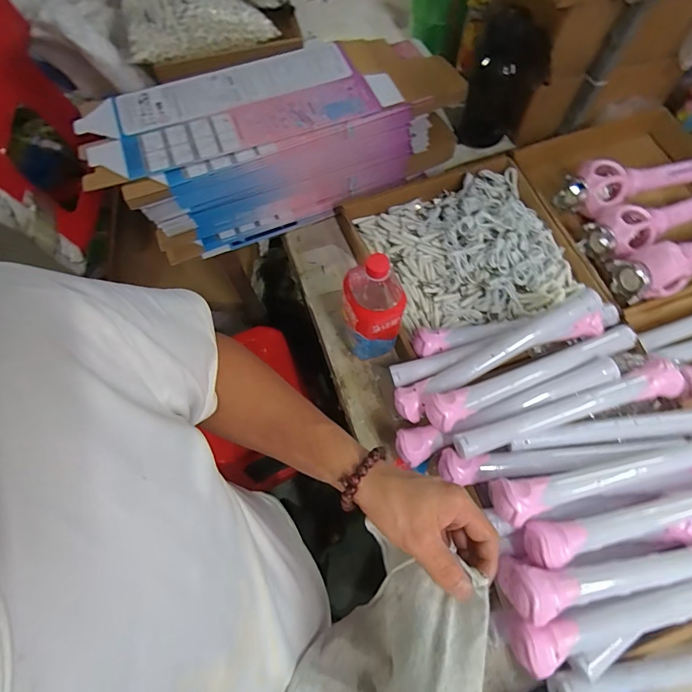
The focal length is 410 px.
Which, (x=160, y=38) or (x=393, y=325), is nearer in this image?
(x=393, y=325)

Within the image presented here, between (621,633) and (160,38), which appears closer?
(621,633)

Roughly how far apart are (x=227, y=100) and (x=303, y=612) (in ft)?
2.507

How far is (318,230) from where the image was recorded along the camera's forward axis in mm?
793

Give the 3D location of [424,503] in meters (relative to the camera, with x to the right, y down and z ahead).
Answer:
(0.059, 0.119, 0.307)

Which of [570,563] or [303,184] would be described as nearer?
[570,563]

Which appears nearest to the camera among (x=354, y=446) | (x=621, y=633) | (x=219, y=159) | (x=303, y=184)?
(x=354, y=446)

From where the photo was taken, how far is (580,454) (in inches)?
20.85

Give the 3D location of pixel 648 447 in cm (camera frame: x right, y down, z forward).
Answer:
(39.0, 13.1, 52.4)

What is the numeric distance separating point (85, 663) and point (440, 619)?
227mm

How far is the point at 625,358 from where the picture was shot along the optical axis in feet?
1.930

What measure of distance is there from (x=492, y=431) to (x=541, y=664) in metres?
0.242

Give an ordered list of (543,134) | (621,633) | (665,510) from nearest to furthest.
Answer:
1. (621,633)
2. (665,510)
3. (543,134)

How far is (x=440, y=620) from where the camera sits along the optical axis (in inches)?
11.50

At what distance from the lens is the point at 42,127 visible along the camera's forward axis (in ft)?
3.541

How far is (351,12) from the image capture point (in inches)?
39.95

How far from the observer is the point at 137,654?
18.3 cm

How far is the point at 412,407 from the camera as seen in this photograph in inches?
22.71

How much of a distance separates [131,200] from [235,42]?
23.17 inches

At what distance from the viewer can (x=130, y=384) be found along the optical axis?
217 millimetres

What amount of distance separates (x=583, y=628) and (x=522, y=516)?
0.122 m

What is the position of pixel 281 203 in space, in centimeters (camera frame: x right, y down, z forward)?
(-11.8, -26.0, 74.3)

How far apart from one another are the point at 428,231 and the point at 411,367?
0.959ft
